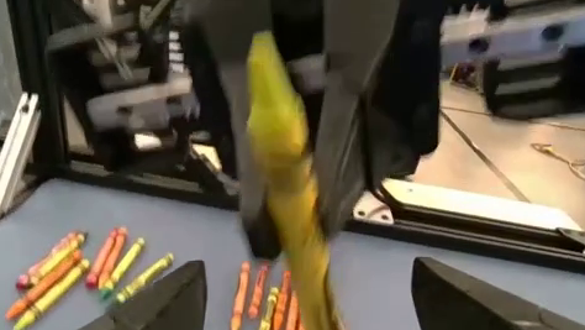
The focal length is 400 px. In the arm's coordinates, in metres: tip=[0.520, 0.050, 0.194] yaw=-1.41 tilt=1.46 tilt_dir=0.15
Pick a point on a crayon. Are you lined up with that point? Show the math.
Crayon: at (296, 246)
Going straight down, the gripper lands at: (308, 280)
Error right in the picture ≈ -0.008 m
Error up in the picture ≈ -0.021 m (measured parallel to the ground, though from here the point appears above the landing spot)
Picture right, in the arm's axes = (cos(yaw), sin(yaw)) = (cos(-1.41), sin(-1.41)) = (0.160, -0.987)
Picture up, in the arm's axes = (-sin(yaw), cos(yaw)) = (0.987, 0.160)
Move = error right · picture right + error up · picture up = -0.008 · (0.160, -0.987) + (-0.021) · (0.987, 0.160) = (-0.022, 0.005) m
Target = tip + move = (0.520, 0.050) + (-0.022, 0.005) = (0.498, 0.055) m
Distance to move = √((-0.022)² + 0.005²) = 0.023 m
Lined up (within 0.02 m)? 0.023 ≥ 0.02, so no
